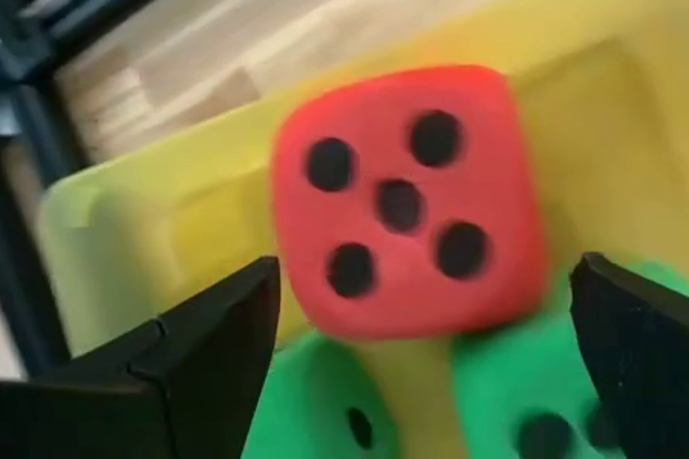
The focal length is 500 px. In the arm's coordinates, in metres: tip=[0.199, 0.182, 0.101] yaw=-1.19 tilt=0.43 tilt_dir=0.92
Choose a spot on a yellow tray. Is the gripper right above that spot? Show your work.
Yellow tray: at (648, 109)
Spot straight below the gripper: (440, 255)
Gap right in the image ≈ 0.079 m
Gap up in the image ≈ 0.054 m
Image right, in the arm's axes = (cos(yaw), sin(yaw)) = (cos(-1.19), sin(-1.19)) = (0.372, -0.928)
Image up, in the arm's axes = (-sin(yaw), cos(yaw)) = (0.928, 0.372)
Move = gap right × image right + gap up × image up = 0.079 × (0.372, -0.928) + 0.054 × (0.928, 0.372) = (0.080, -0.053) m
Goal = tip + move = (0.199, 0.182) + (0.080, -0.053) = (0.279, 0.129) m
Length of the move = √(0.080² + (-0.053)²) = 0.096 m
Lined up (within 0.02 m)? 0.096 ≥ 0.02, so no
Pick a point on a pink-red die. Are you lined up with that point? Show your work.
Pink-red die: at (403, 199)
Spot straight below the gripper: (440, 255)
Gap right in the image ≈ -0.011 m
Gap up in the image ≈ 0.016 m
Image right, in the arm's axes = (cos(yaw), sin(yaw)) = (cos(-1.19), sin(-1.19)) = (0.372, -0.928)
Image up, in the arm's axes = (-sin(yaw), cos(yaw)) = (0.928, 0.372)
Move = gap right × image right + gap up × image up = -0.011 × (0.372, -0.928) + 0.016 × (0.928, 0.372) = (0.011, 0.016) m
Goal = tip + move = (0.199, 0.182) + (0.011, 0.016) = (0.210, 0.198) m
Length of the move = √(0.011² + 0.016²) = 0.019 m
Lined up (within 0.02 m)? 0.019 < 0.02, so yes
